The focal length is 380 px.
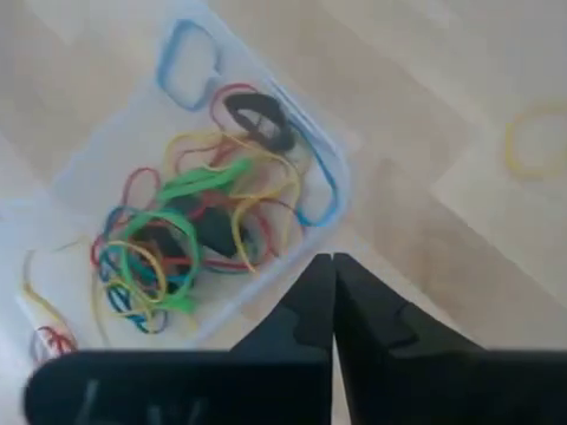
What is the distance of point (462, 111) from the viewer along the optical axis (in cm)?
22.4

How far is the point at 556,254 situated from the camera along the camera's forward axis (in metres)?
0.207

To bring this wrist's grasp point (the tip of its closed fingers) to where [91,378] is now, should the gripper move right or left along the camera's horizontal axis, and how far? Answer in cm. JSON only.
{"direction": "left", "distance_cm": 3.1}

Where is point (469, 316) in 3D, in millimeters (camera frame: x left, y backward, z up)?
(-108, -219, -61)

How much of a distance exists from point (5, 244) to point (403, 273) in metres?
0.317

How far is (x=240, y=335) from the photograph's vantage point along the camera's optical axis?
260mm

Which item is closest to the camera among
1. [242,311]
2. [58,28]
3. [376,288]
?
[376,288]

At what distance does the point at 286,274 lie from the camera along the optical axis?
0.824 feet

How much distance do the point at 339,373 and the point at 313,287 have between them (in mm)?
182

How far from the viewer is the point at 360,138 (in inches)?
9.50

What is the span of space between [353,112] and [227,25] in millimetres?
113

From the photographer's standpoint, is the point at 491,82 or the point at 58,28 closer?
the point at 491,82

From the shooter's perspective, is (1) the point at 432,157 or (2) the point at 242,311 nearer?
(1) the point at 432,157

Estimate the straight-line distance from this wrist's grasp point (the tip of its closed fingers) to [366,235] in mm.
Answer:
135

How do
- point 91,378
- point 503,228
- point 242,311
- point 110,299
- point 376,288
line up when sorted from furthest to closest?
point 110,299 → point 242,311 → point 503,228 → point 376,288 → point 91,378

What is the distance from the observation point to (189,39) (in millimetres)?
280

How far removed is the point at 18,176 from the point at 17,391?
174 mm

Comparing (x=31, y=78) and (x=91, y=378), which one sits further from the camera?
(x=31, y=78)

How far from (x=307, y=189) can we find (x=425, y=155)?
0.076m

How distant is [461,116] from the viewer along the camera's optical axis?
0.736 feet

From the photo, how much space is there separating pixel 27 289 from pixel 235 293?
0.182 metres

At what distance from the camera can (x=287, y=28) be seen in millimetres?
259

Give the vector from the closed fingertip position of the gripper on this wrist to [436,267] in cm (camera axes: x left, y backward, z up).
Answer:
(-7.7, -11.7, -1.4)

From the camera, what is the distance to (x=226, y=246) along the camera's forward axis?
23.5cm

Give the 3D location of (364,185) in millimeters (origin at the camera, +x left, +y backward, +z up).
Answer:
(-51, -239, 17)

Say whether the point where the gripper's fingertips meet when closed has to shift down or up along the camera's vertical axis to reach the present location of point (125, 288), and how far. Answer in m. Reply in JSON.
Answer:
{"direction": "down", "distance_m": 0.036}

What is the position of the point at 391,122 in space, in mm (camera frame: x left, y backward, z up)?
(-67, -236, 56)
